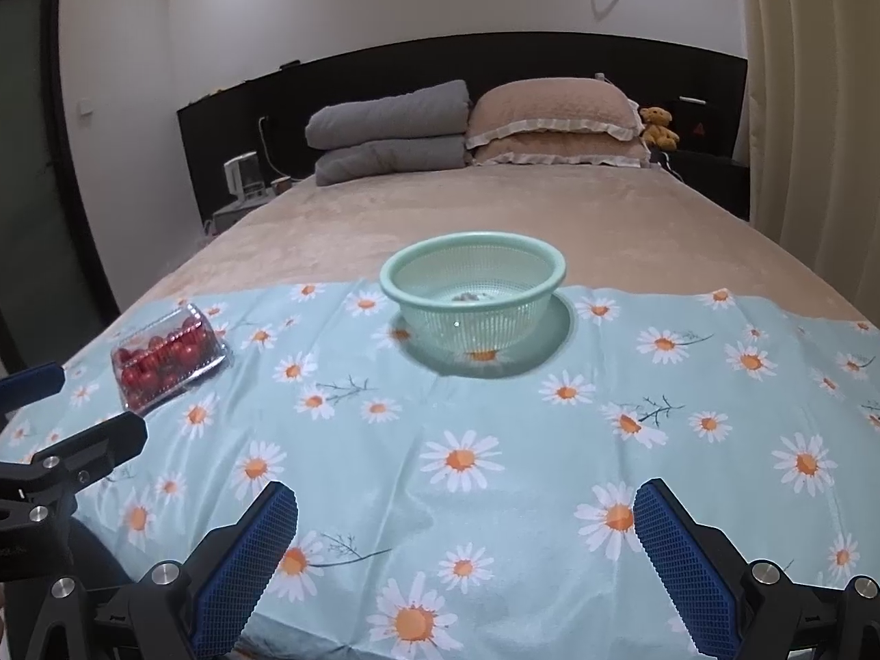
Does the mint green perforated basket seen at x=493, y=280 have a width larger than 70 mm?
Yes
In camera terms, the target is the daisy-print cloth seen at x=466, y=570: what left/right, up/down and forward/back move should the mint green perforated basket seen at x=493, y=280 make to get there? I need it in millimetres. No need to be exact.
41 mm left, then 254 mm down, then 298 mm back
